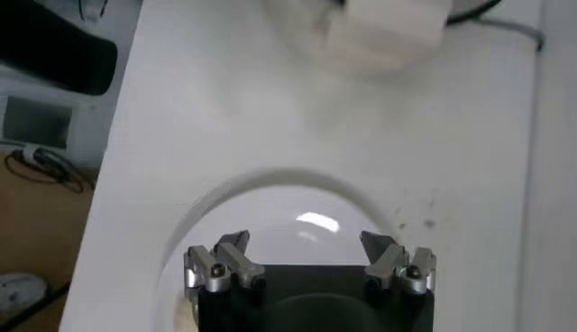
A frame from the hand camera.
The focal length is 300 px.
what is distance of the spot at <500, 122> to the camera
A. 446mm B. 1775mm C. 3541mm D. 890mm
A
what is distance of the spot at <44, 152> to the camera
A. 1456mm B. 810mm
B
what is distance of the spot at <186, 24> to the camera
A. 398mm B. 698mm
A
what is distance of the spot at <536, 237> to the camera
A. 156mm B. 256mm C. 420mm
C
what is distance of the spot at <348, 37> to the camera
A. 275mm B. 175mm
A
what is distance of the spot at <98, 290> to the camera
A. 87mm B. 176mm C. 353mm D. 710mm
C
